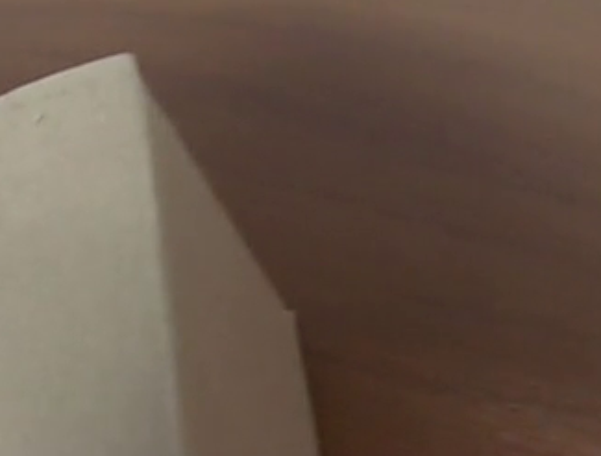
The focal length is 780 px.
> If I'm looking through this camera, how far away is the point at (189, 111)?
36.1 cm.
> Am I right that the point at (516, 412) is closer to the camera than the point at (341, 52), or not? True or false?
True.
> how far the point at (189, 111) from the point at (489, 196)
14.3 cm.
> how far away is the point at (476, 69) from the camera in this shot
34.2 cm.
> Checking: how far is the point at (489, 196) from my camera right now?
31.2 cm.
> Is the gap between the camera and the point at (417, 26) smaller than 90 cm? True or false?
True.
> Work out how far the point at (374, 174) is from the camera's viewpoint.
32.6 cm.
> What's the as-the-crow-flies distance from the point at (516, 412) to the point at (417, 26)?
18.5 cm.
